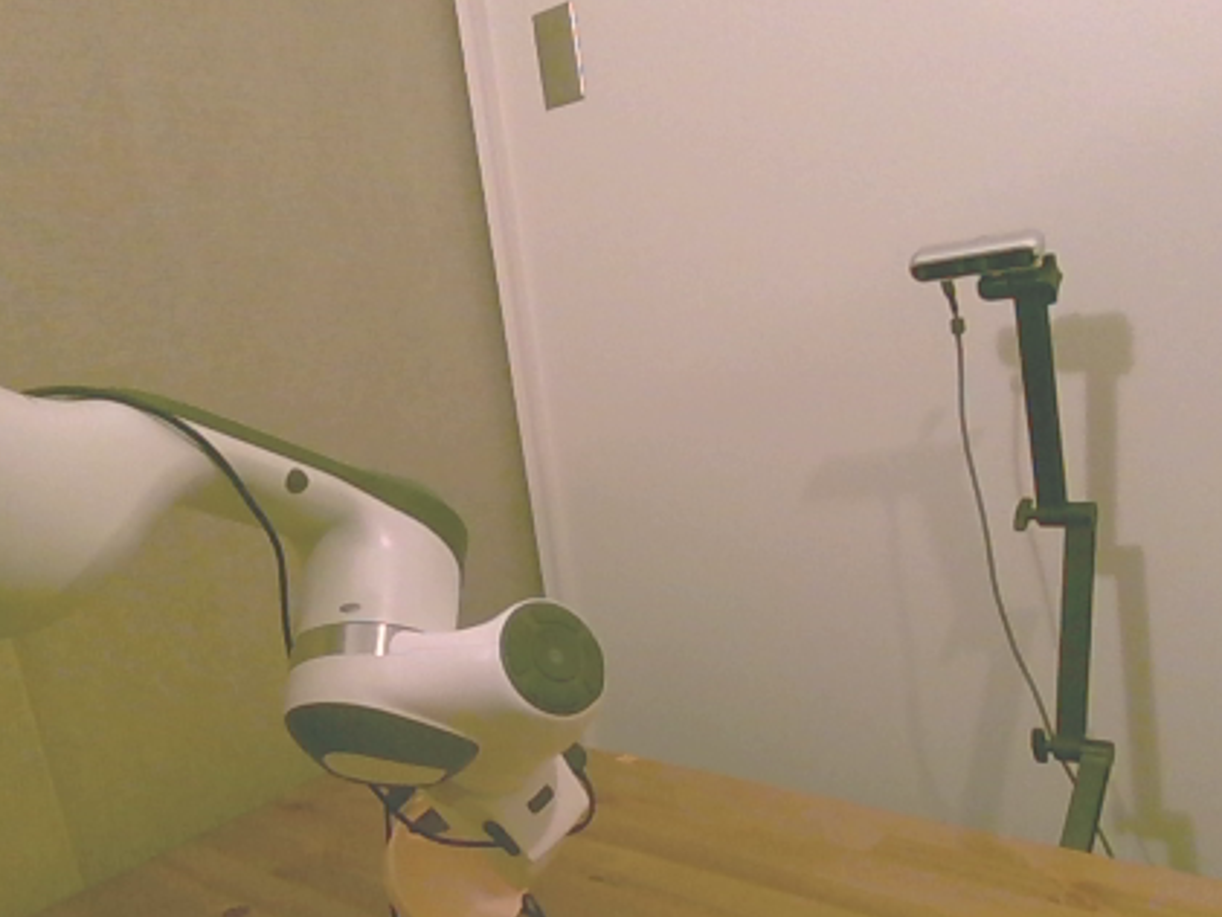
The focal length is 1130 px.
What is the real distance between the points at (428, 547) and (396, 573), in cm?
2.9
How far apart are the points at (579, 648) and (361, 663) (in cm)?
12.1
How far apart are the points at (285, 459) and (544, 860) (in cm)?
33.0
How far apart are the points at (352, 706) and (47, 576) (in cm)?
18.2
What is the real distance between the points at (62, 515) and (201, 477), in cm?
10.3
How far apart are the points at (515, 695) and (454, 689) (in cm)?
3.4
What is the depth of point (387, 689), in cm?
61.8
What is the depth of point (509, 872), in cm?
81.0
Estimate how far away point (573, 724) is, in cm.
64.2
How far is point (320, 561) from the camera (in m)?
0.66
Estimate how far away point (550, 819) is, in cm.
75.4
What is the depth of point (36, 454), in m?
0.47
